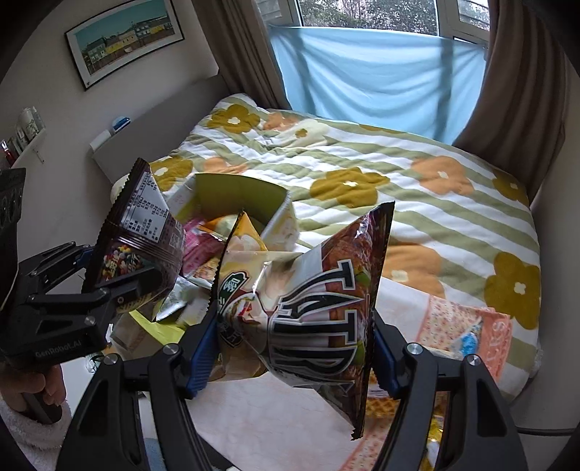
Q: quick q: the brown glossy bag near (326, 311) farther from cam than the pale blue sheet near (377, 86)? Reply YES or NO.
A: NO
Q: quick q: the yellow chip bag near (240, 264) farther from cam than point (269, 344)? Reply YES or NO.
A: YES
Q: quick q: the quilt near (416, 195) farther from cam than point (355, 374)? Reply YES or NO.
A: YES
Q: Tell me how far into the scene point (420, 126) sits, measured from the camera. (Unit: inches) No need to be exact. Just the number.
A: 38
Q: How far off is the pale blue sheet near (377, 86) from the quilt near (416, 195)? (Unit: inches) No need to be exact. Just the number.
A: 31
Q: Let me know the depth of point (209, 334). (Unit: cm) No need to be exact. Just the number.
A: 9
